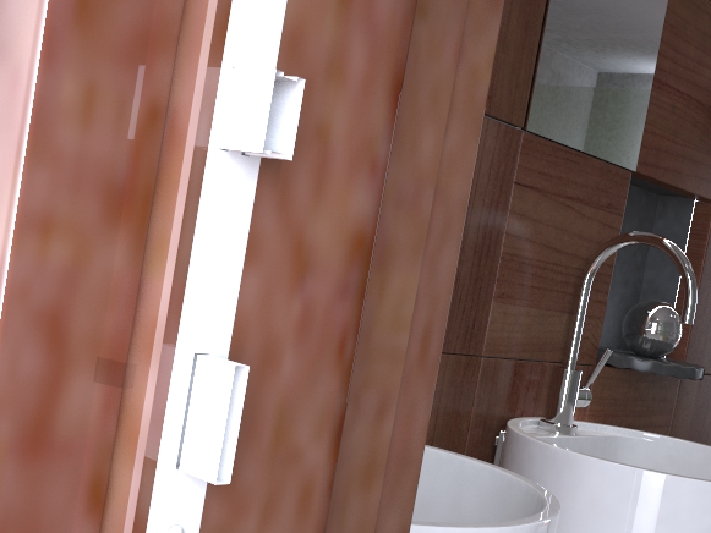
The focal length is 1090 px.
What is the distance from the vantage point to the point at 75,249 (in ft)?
0.75

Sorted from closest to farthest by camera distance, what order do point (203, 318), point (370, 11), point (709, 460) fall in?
point (203, 318) → point (370, 11) → point (709, 460)

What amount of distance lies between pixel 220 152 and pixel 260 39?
3cm

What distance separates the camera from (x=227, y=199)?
0.24 m

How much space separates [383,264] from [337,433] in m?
0.07

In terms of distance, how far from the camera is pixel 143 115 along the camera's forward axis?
237 millimetres

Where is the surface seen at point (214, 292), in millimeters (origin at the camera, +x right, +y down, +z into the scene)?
(-31, 6, 243)

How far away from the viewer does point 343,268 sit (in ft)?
0.89

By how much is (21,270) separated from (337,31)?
0.30 ft

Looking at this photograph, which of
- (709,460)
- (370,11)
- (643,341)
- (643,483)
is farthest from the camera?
(643,341)

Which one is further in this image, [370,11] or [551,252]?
[551,252]

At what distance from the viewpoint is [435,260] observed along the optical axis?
35 cm

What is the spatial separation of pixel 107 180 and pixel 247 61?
40 millimetres

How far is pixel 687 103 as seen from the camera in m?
1.83

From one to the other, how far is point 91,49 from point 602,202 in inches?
59.6

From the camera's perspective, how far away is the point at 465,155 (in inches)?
13.8

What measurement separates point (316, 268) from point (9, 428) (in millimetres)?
80

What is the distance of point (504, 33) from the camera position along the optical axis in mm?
1436

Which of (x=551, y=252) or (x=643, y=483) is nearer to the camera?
(x=643, y=483)

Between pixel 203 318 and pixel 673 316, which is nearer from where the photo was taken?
pixel 203 318

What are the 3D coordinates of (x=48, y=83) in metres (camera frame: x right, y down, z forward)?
(-0.06, -0.04, 0.22)

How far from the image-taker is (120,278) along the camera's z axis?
24 cm

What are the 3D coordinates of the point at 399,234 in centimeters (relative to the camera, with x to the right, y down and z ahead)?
(1, -1, 33)
